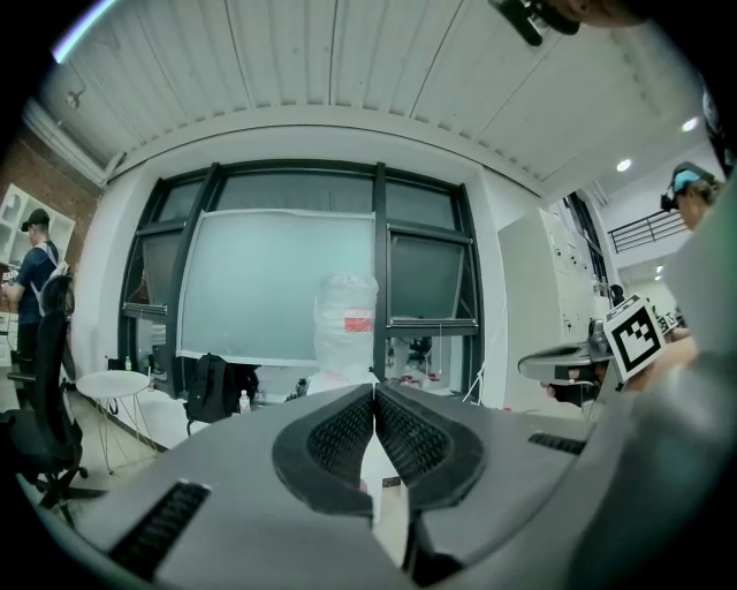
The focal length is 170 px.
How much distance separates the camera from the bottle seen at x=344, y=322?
0.66 m
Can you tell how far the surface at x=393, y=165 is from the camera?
1.44 m
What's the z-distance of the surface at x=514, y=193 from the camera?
1.42 m
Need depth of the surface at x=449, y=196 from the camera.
1.71 m
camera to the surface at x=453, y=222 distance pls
1.68 m
